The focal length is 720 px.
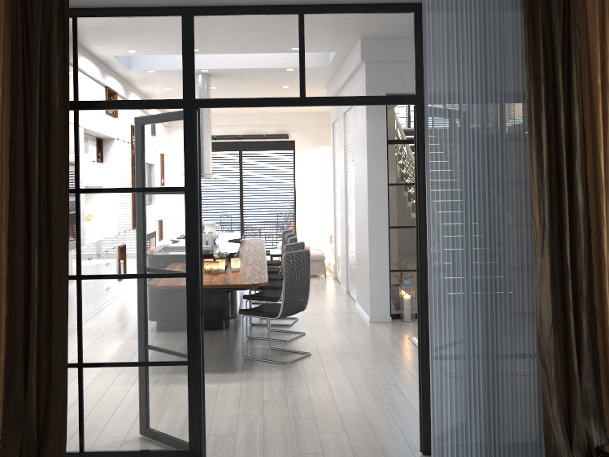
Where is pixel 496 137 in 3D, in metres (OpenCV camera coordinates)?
(1.08, -0.51, 4.11)

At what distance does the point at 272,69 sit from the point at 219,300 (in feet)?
14.0

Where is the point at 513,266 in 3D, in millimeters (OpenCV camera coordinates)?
(1176, 210, 4152)

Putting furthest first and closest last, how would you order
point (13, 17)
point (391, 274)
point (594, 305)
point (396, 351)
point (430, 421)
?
point (391, 274), point (396, 351), point (430, 421), point (594, 305), point (13, 17)

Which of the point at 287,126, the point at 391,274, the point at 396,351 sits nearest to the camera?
the point at 396,351

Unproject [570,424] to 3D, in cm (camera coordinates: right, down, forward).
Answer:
(144, 106, 406)

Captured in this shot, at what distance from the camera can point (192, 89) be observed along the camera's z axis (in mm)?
4224

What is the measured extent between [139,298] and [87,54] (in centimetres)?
149

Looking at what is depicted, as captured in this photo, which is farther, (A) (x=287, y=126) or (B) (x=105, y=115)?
(A) (x=287, y=126)

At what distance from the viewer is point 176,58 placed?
4220 mm

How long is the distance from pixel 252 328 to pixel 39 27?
508cm

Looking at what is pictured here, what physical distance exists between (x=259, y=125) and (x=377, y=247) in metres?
8.76

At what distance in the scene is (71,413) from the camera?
430 cm

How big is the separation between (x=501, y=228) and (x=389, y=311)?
462 cm

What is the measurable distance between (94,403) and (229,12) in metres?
2.46

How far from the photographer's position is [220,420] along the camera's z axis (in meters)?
5.09

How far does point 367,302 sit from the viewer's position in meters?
8.76

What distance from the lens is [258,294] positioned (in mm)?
7890

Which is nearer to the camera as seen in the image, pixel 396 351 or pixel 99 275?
pixel 99 275

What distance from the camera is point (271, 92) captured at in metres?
4.27

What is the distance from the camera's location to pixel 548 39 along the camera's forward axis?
403 centimetres

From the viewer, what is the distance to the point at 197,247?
4275 millimetres
